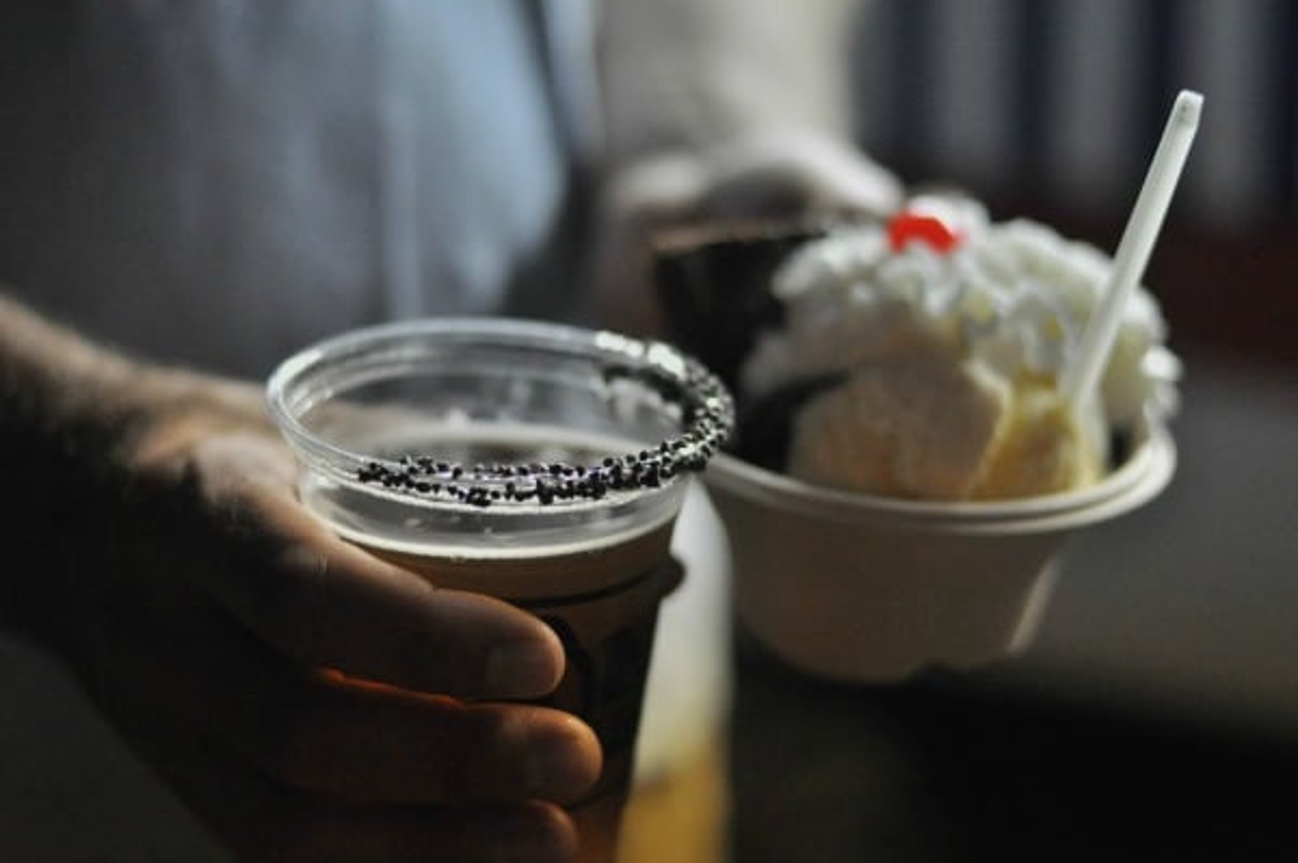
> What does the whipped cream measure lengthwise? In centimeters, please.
9 centimeters
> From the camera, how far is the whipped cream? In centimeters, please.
57 centimeters
